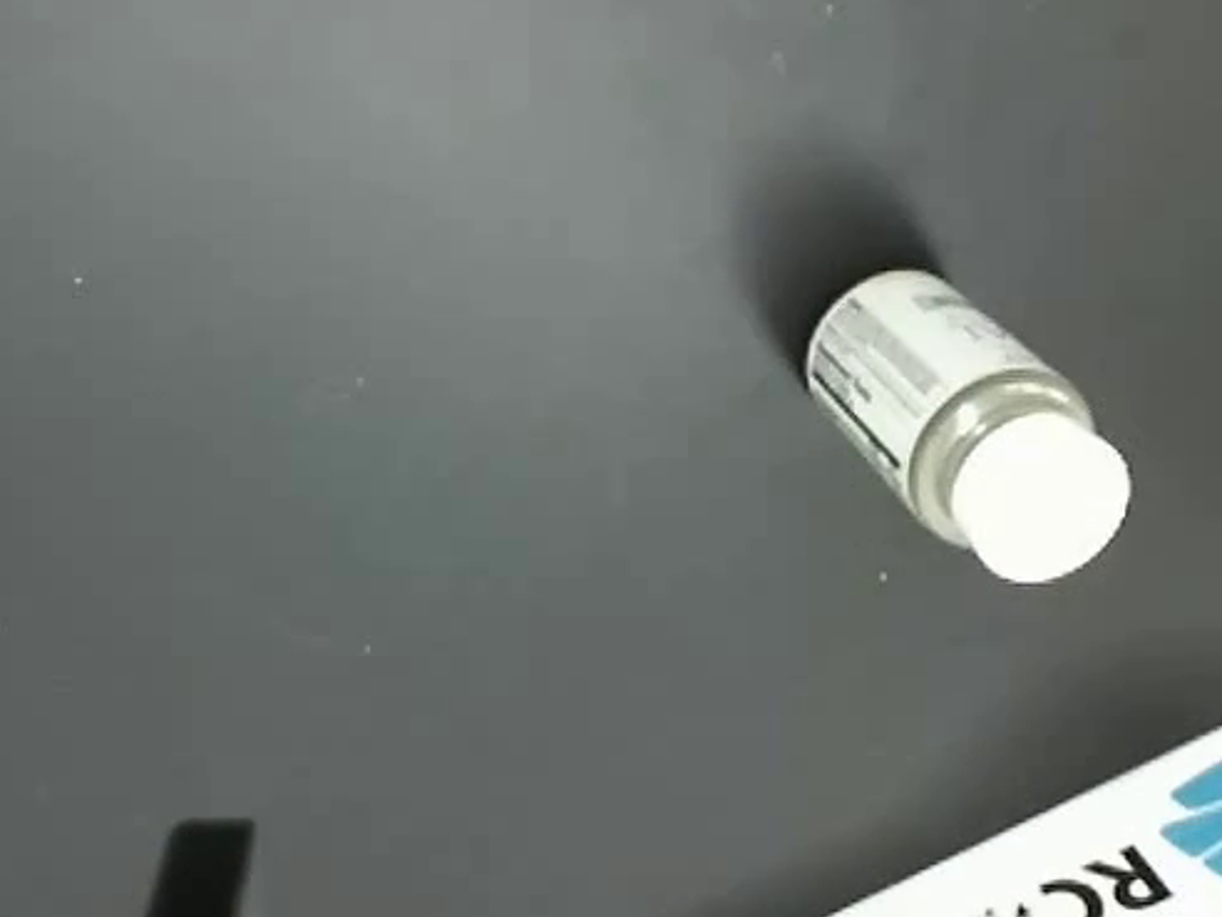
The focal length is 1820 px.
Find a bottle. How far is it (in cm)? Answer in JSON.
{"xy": [967, 423], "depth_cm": 46.0}
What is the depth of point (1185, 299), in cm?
55.8
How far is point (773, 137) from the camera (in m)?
0.506
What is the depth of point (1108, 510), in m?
0.457
